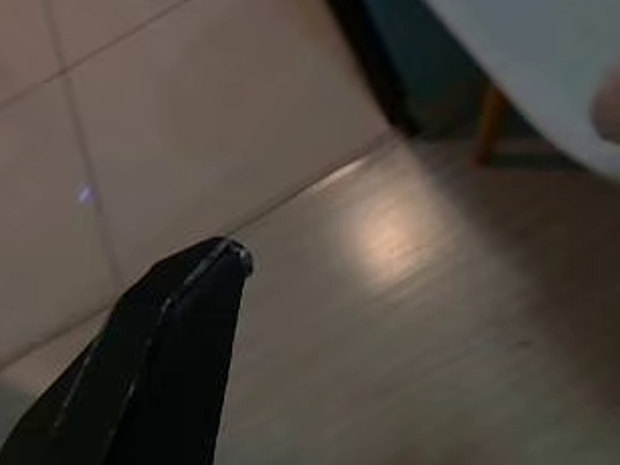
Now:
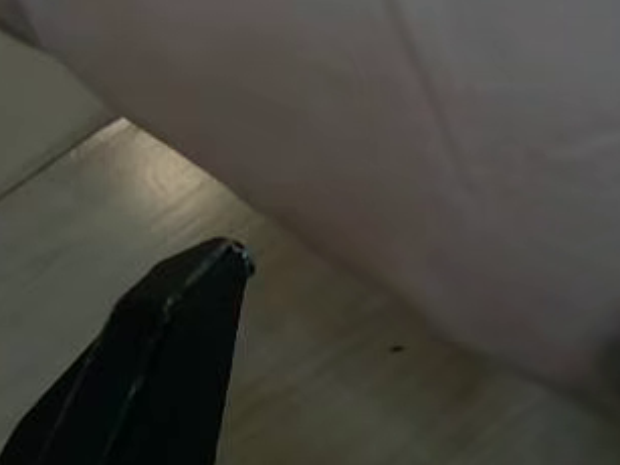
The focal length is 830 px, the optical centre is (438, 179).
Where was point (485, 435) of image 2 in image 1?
[576, 406]
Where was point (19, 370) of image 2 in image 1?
[271, 329]
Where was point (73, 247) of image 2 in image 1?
[312, 252]
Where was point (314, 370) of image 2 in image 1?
[461, 348]
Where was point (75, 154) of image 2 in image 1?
[319, 190]
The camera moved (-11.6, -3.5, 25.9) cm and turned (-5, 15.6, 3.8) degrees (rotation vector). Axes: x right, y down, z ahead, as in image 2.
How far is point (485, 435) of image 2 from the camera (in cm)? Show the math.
Same point in image 1: (576, 406)
Lens distortion: small
With the camera's turn undone = (576, 406) rotated by (5, -15.6, -3.8) degrees = (360, 326)
Parallax in x = 360 − 485 = -125 px
Pixels from centre = 360 − 438 = -78 px
Depth = (focal length × move right − pixels from centre × move ahead) / parallax = (830 × (-11.6) − (-78) × 25.9) / (-125) = (-9628 − (-2020.2)) / (-125) = -7607.8 / (-125) = 60.9 cm
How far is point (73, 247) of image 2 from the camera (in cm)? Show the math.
Same point in image 1: (312, 252)
Lens distortion: small
With the camera's turn undone = (312, 252) rotated by (5, -15.6, -3.8) degrees = (69, 199)
Parallax in y = 199 − 247 = -48 px
Pixels from centre = 199 − 179 = 20 px
Depth = (focal length × move down − pixels from centre × move ahead) / parallax = (830 × (-3.5) − 20 × 25.9) / (-48) = (-2905 − 518) / (-48) = -3423 / (-48) = 71.3 cm
